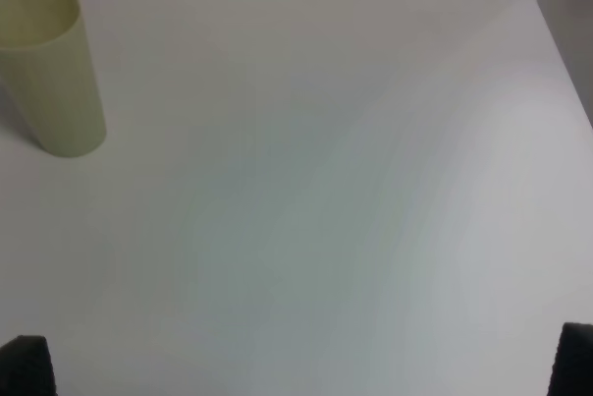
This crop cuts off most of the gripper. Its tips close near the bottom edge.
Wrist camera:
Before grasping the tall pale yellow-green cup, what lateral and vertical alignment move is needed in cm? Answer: left by 16.0, up by 0.8
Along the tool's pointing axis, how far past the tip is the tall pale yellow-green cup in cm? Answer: 31.5
